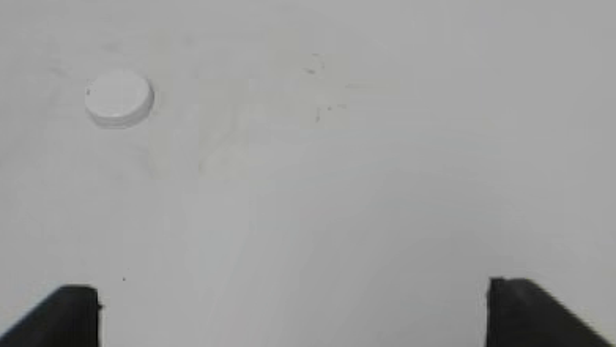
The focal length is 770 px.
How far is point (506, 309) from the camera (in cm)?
10.8
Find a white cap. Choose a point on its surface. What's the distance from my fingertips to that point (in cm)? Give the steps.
Where the fingertips would meet: pixel (295, 338), depth ~ 12.1 cm
White cap: pixel (118, 98), depth ~ 45.4 cm
Forward = object depth - fingertip depth = 45.4 - 12.1 = 33.3 cm
Right of the fingertips ~ -10.7 cm
Down from the fingertips ~ -7.1 cm
Distance = sqrt(forward**2 + right**2 + down**2) = sqrt(33.3**2 + (-10.7)**2 + (-7.1)**2) = 35.7 cm
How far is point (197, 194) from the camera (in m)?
0.416
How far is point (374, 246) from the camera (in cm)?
39.3
